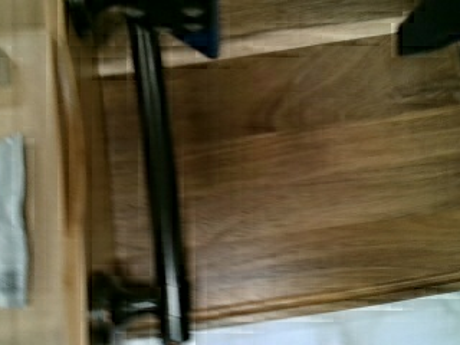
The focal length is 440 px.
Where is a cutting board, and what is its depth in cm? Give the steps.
Pixel: (342, 204)
Endpoints: (316, 46), (356, 306)
Span in the image = √((356 - 316)² + (306 - 46)²) = 263 px
True span ≈ 22.2 cm
Distance = focal length · true span / span in the image = 440 · 22.2 / 263 = 37.1 cm
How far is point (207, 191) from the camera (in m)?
0.37
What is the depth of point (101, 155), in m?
0.35
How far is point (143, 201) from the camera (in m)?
0.37
